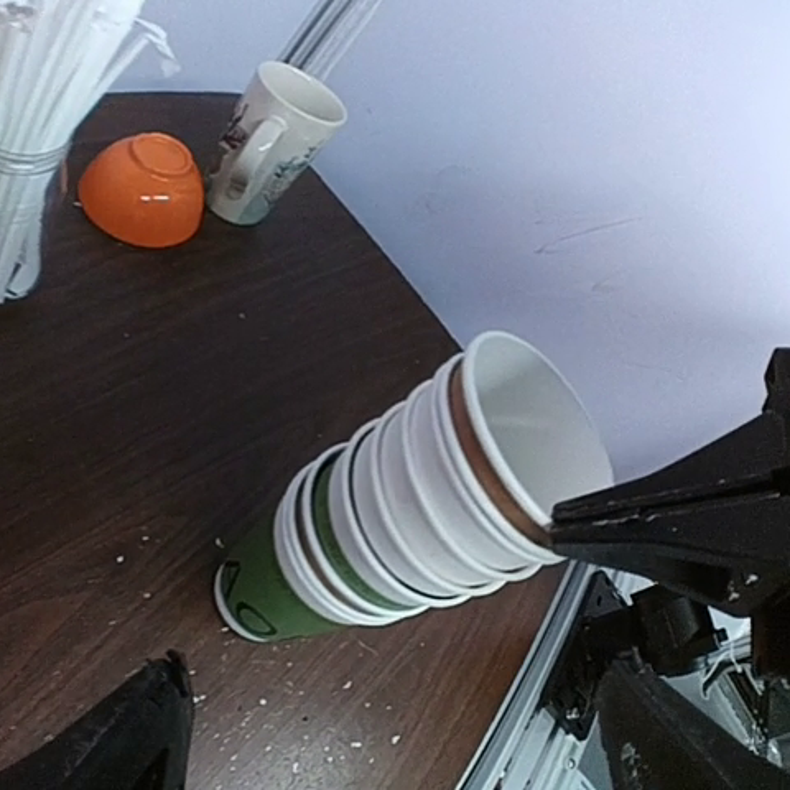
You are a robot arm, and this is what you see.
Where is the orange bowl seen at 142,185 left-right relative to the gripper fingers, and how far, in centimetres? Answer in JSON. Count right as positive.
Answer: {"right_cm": -20.3}
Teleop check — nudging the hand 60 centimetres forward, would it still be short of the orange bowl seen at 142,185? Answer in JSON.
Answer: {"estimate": false}
